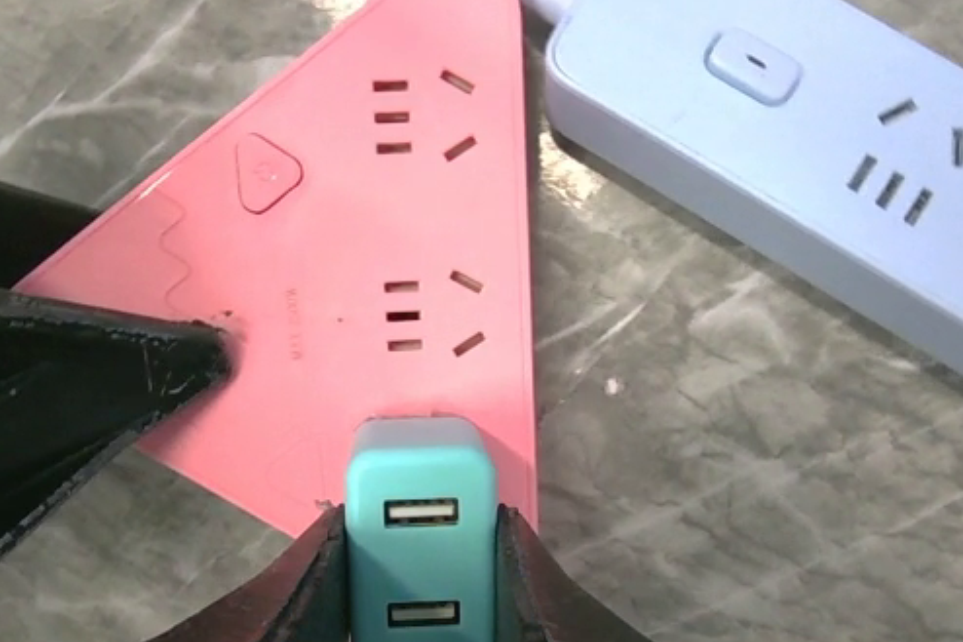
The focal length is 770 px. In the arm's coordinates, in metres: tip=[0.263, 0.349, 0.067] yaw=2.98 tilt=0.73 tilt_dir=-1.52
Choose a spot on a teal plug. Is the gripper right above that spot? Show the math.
Teal plug: at (422, 547)
Going straight down, the gripper lands at: (423, 528)
Gap right in the image ≈ 0.004 m
Gap up in the image ≈ 0.003 m
Image right, in the arm's axes = (cos(yaw), sin(yaw)) = (cos(2.98), sin(2.98)) = (-0.987, 0.161)
Image up, in the arm's axes = (-sin(yaw), cos(yaw)) = (-0.161, -0.987)
Move = gap right × image right + gap up × image up = 0.004 × (-0.987, 0.161) + 0.003 × (-0.161, -0.987) = (-0.004, -0.002) m
Goal = tip + move = (0.263, 0.349) + (-0.004, -0.002) = (0.259, 0.347) m
Distance to move = √((-0.004)² + (-0.002)²) = 0.004 m
Lined up (within 0.02 m)? 0.004 < 0.02, so yes
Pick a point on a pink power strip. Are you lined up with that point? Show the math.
Pink power strip: at (379, 223)
Going straight down, the gripper lands at: (423, 528)
Gap right in the image ≈ -0.015 m
Gap up in the image ≈ 0.060 m
Image right, in the arm's axes = (cos(yaw), sin(yaw)) = (cos(2.98), sin(2.98)) = (-0.987, 0.161)
Image up, in the arm's axes = (-sin(yaw), cos(yaw)) = (-0.161, -0.987)
Move = gap right × image right + gap up × image up = -0.015 × (-0.987, 0.161) + 0.060 × (-0.161, -0.987) = (0.005, -0.062) m
Goal = tip + move = (0.263, 0.349) + (0.005, -0.062) = (0.268, 0.287) m
Distance to move = √(0.005² + (-0.062)²) = 0.062 m
Lined up (within 0.02 m)? 0.062 ≥ 0.02, so no
